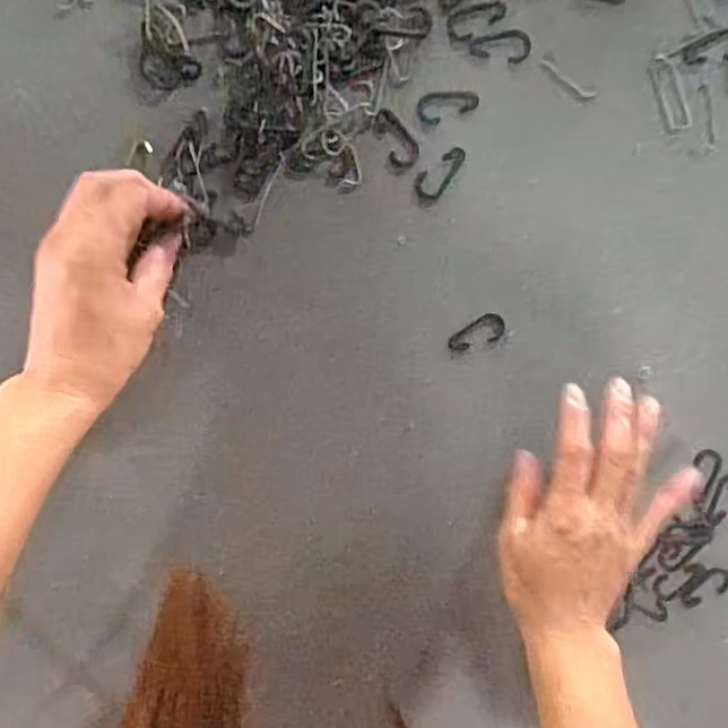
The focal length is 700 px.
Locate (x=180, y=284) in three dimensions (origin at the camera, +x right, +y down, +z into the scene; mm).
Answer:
(-112, -47, 420)

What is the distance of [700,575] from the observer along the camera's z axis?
48.7 cm

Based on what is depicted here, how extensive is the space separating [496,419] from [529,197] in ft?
0.458

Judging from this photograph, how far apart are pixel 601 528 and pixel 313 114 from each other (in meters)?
0.299

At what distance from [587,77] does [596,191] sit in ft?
0.220

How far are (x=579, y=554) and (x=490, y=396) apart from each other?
110 mm

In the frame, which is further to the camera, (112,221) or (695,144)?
(695,144)

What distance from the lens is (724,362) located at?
1.572ft

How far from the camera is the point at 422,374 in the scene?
0.452 metres

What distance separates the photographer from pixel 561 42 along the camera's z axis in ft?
1.493

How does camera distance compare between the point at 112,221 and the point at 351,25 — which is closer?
the point at 112,221

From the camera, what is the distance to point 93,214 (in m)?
0.339

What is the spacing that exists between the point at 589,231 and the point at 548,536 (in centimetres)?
19.4

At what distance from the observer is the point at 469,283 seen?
1.489ft

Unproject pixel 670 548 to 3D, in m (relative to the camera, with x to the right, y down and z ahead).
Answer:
(0.205, 0.126, 0.482)

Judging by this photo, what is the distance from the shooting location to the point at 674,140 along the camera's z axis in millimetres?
469

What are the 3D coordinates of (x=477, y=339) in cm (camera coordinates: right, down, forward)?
(7.0, -1.4, 45.4)

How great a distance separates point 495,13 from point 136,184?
24.1cm

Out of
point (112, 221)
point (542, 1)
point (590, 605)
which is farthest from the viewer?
point (542, 1)

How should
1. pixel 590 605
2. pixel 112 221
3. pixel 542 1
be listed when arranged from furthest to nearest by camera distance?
pixel 542 1, pixel 590 605, pixel 112 221

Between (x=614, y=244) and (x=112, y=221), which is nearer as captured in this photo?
(x=112, y=221)

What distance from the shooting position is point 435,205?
1.476ft

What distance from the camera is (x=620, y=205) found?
0.468m
